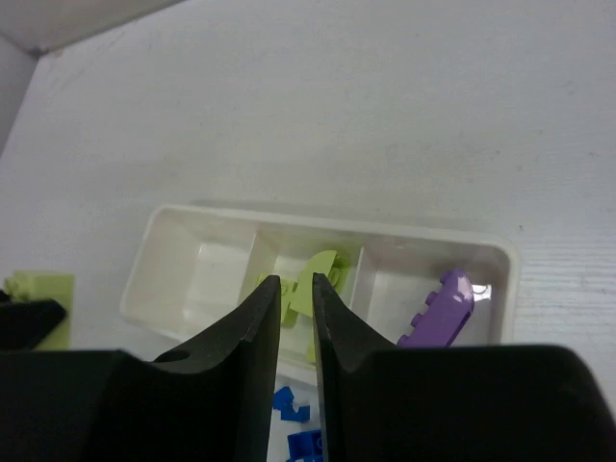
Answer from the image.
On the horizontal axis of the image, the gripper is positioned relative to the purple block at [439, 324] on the left.
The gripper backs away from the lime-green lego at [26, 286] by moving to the right.
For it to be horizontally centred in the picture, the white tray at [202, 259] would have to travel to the right.
